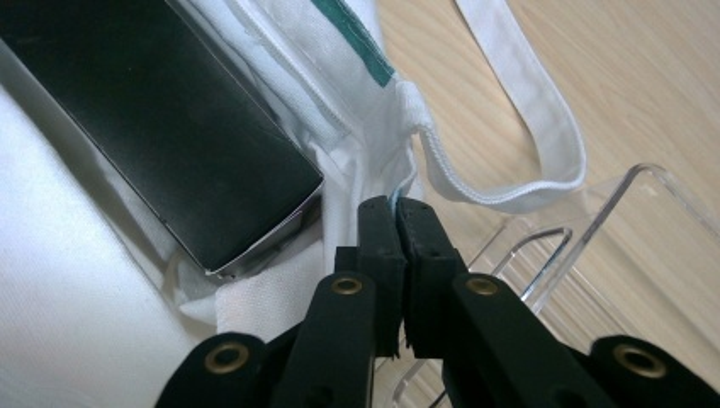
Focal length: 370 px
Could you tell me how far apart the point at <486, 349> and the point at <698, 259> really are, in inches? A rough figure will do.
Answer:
10 inches
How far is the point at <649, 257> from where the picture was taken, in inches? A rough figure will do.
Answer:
8 inches
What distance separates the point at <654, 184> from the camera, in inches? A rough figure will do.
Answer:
9 inches
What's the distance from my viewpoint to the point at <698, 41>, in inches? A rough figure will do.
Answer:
11 inches
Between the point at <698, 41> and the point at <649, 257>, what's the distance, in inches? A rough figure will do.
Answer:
7 inches
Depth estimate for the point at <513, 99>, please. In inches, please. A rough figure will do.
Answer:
9 inches
